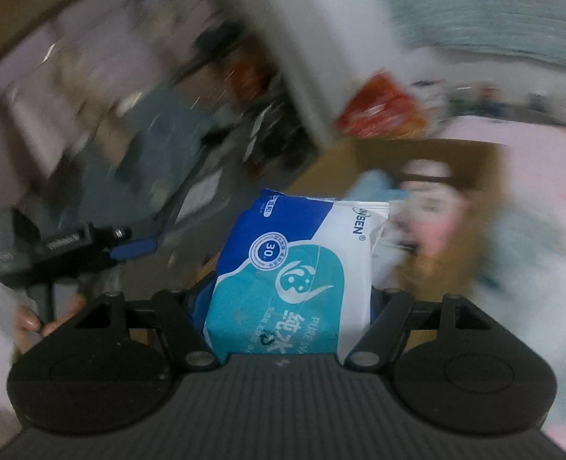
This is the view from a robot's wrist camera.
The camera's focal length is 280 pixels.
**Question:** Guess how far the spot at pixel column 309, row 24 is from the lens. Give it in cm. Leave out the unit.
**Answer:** 129

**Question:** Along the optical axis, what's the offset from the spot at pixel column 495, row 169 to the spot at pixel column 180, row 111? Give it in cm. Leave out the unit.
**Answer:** 200

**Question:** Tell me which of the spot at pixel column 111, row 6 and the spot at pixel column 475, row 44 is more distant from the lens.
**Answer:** spot at pixel column 111, row 6

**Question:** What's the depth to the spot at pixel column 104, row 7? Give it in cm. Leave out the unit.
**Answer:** 168

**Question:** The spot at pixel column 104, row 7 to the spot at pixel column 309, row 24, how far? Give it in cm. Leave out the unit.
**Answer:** 224

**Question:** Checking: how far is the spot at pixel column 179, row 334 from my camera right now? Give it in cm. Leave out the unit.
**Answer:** 7

